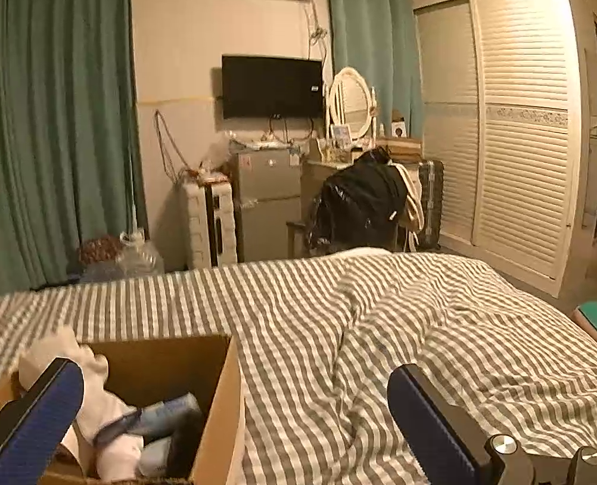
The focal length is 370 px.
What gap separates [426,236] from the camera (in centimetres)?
280.6

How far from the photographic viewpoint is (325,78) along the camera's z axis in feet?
8.393

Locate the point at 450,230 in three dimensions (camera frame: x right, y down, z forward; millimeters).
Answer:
(1282, -109, 2911)

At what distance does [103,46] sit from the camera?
189.0 centimetres

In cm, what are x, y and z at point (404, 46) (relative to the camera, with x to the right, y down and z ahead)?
(95.4, -164.6, 271.7)

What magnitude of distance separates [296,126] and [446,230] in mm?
1508

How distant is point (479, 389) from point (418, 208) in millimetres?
1431

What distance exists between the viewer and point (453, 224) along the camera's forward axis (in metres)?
2.870

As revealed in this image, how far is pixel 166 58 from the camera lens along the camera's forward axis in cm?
207.2

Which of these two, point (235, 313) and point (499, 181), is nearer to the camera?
point (235, 313)

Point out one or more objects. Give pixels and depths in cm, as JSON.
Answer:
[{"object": "checked bedspread", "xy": [386, 334], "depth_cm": 51.3}]

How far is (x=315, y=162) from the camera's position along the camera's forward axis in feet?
7.888

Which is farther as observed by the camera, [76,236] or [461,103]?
[461,103]

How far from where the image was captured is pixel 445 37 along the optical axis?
2.486m

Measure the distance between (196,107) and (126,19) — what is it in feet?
2.606

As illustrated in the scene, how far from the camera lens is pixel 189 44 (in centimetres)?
210.6

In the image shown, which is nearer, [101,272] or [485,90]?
[101,272]

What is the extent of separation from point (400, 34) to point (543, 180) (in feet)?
5.453
